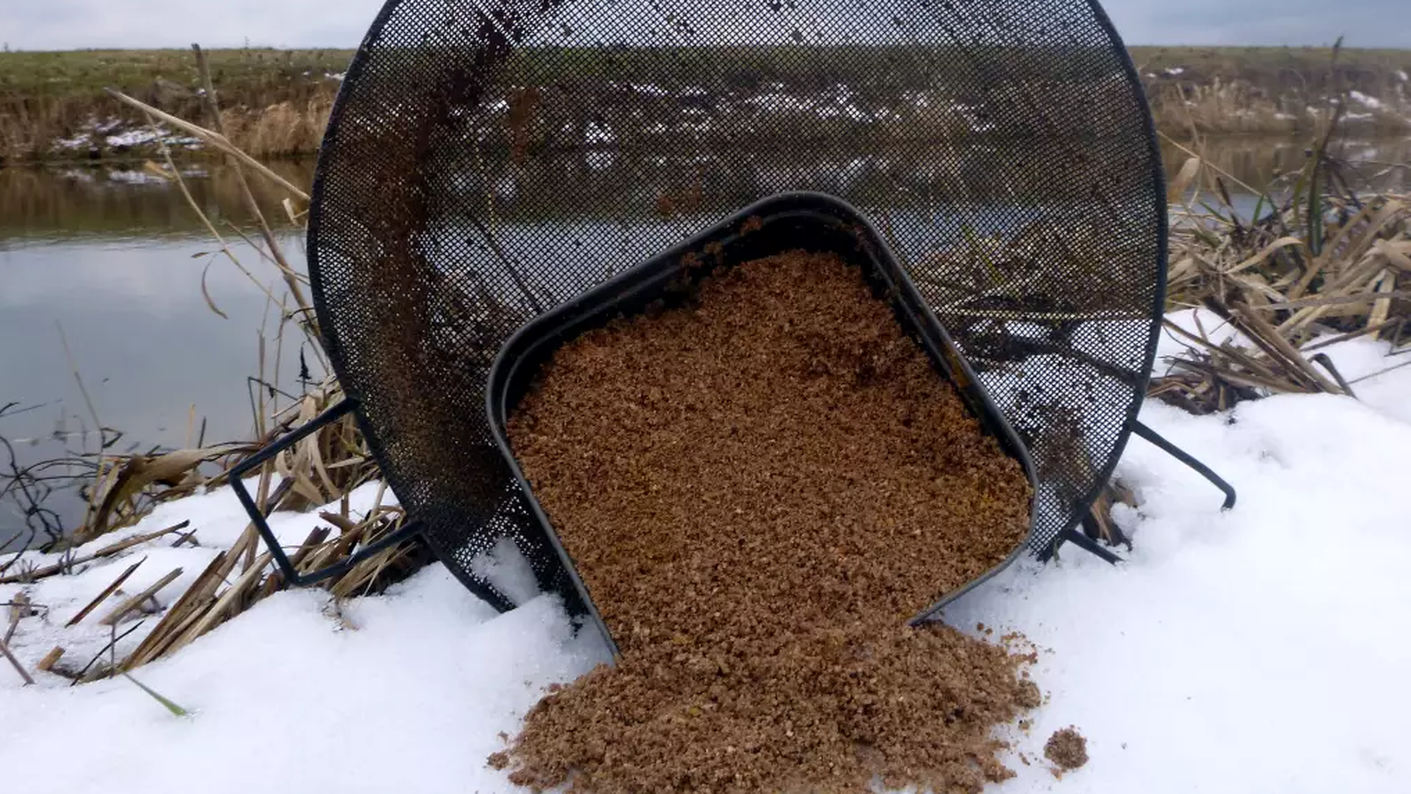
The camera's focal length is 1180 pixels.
Prompt: Given 80 centimeters, is the metal leg near (265, 525) nearer the camera than that? True or false?
Response: true

Prompt: does the camera sit more than 22 centimeters from the spot at pixel (1311, 564)
True or false?
Response: true

Prompt: The round mesh sieve near (729, 106): less than 30 centimeters from camera? True or false?
Response: false

Prompt: How far does the camera sit from the spot at pixel (1024, 324) (centimeters)?
Response: Approximately 49.2 centimeters.

Prompt: Estimate the real-world distance between the round mesh sieve near (729, 106) and the metal leg near (265, 525). Give it in centimeters.
Response: About 24.7 centimeters apart.

